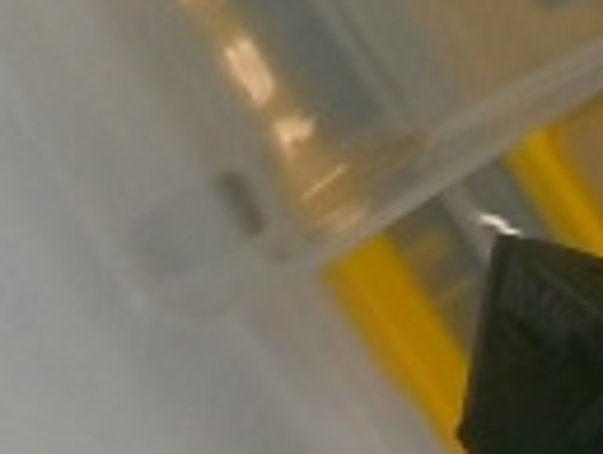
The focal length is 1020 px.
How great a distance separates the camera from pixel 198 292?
1.053 ft

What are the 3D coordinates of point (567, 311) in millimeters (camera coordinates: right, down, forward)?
(21, 7, 93)

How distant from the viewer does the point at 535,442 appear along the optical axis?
0.096 metres

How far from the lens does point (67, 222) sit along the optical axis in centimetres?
31.0

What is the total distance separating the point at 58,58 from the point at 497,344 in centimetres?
24.3

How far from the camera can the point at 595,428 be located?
3.47 inches

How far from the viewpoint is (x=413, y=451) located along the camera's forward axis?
0.337 m

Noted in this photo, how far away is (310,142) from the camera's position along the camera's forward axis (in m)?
0.310

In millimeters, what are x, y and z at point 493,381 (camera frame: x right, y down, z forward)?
(17, 15, 103)

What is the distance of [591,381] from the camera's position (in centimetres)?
8.9

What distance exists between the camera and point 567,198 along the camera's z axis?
0.227 meters

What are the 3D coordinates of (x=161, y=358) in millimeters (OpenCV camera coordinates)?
(-44, 41, 314)

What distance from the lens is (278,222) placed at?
13.09 inches

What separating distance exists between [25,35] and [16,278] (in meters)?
0.078
